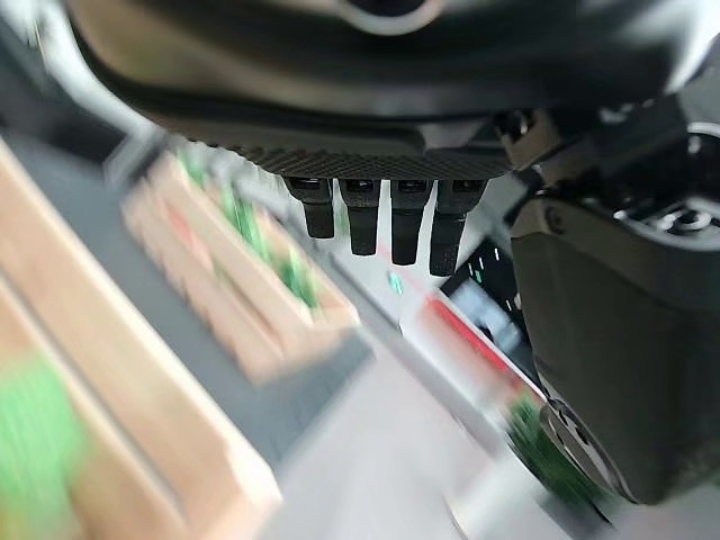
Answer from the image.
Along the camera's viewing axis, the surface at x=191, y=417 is 10 in out.
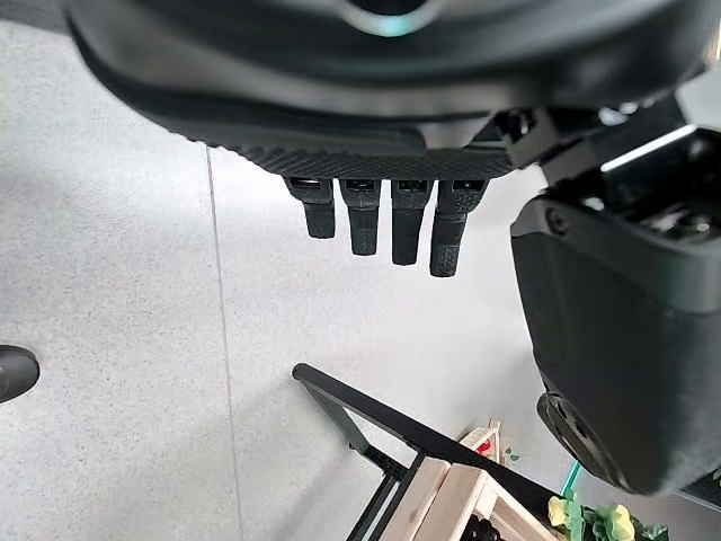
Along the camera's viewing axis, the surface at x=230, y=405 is 22 in out.
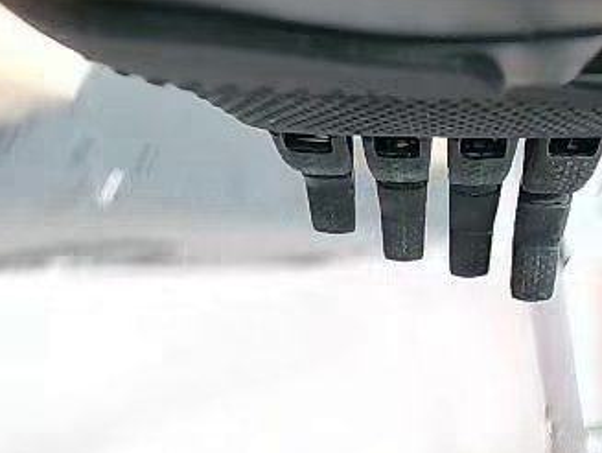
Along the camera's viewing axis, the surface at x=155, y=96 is 17 in out.
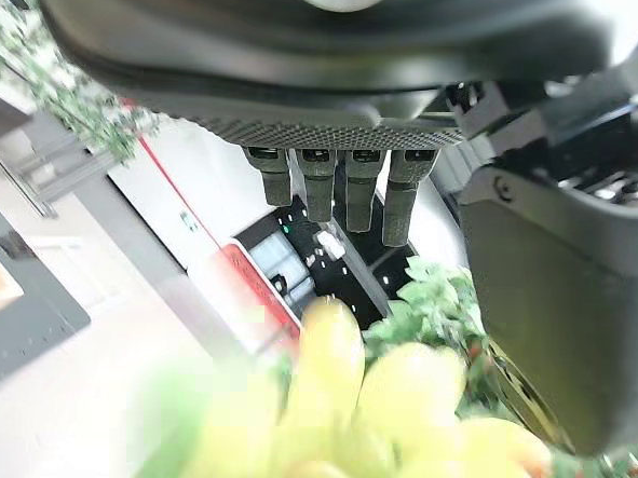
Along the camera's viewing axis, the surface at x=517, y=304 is 3 in out.
